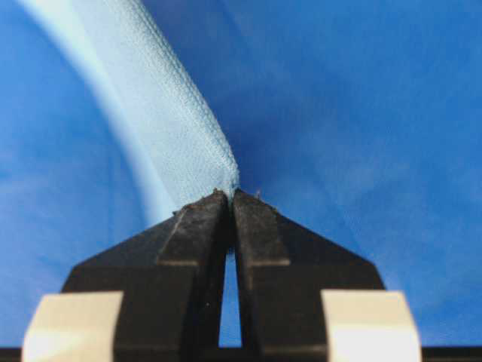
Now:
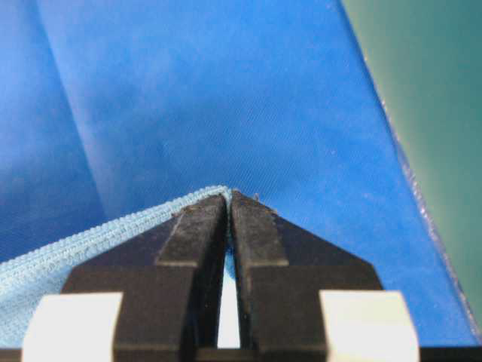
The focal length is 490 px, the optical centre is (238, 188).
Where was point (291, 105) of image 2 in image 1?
out of view
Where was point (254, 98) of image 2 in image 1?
out of view
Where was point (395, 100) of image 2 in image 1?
out of view
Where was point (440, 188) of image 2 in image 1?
out of view
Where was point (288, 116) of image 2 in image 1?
out of view
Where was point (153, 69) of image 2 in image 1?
out of view
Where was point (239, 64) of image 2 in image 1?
out of view
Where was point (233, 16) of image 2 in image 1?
out of view
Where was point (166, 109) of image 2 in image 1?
out of view
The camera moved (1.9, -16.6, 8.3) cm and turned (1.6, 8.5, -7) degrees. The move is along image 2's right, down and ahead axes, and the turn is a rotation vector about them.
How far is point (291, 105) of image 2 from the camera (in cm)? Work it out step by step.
Match in image 1: out of view, so can't triangulate
Depth ≈ 27.6 cm
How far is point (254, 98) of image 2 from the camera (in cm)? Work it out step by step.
Match in image 1: out of view, so can't triangulate
Depth ≈ 27.4 cm
